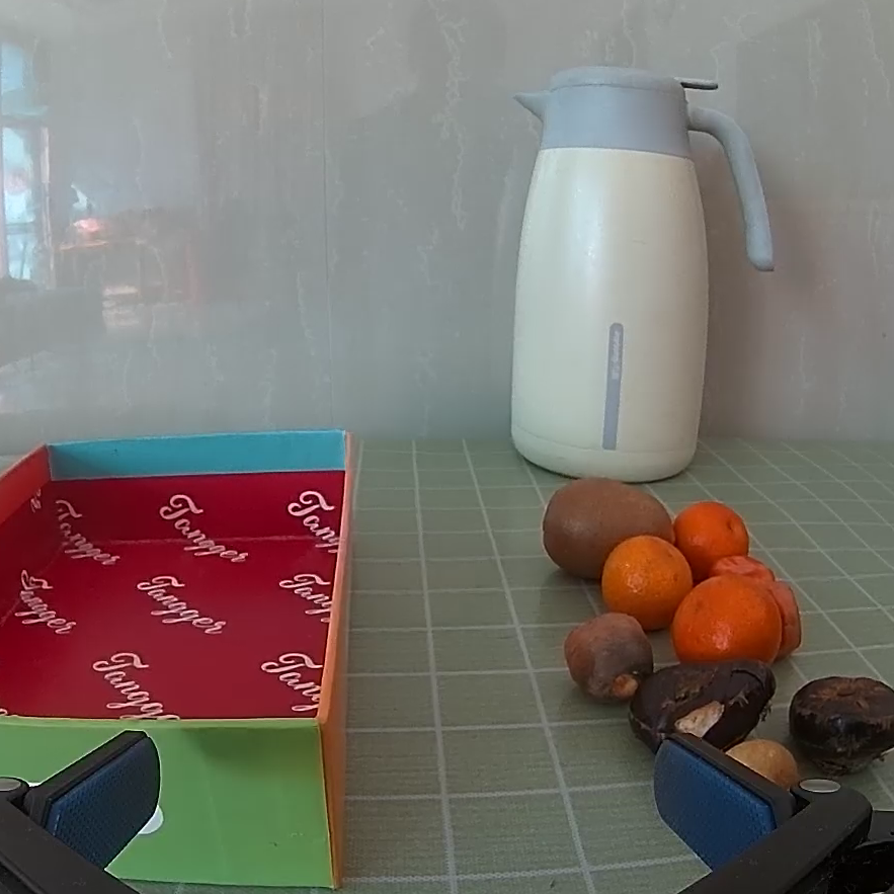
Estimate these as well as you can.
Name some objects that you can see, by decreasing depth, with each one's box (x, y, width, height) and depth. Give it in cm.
- white thermos jug: [511, 67, 262, 415]; 42.1 cm
- brown kiwi: [543, 478, 130, 103]; 32.5 cm
- dried shiitake mushroom: [564, 613, 89, 89]; 24.9 cm
- dried shiitake mushroom: [630, 660, 145, 92]; 20.9 cm

